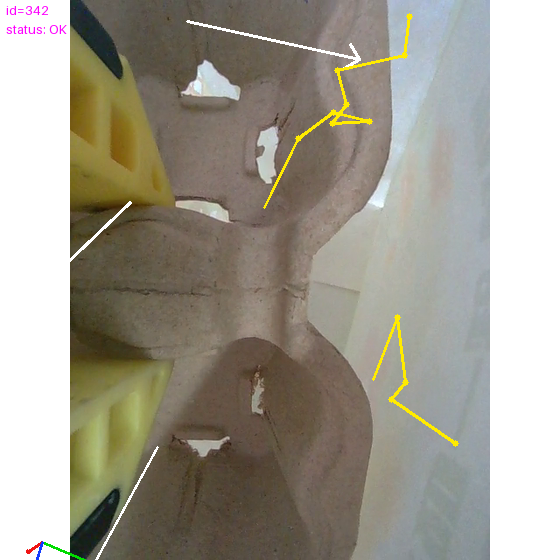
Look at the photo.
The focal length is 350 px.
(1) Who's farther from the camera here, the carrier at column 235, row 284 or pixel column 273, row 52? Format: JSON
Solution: {"estimate": "pixel column 273, row 52"}
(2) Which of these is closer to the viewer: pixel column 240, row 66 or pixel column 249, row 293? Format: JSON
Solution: {"estimate": "pixel column 249, row 293"}
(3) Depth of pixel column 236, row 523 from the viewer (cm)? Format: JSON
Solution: {"estimate_cm": 10}
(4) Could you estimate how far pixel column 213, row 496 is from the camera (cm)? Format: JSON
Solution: {"estimate_cm": 11}
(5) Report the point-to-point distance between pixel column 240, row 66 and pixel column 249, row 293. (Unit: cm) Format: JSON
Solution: {"estimate_cm": 8}
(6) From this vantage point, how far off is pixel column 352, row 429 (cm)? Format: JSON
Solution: {"estimate_cm": 8}
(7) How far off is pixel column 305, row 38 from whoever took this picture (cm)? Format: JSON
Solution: {"estimate_cm": 9}
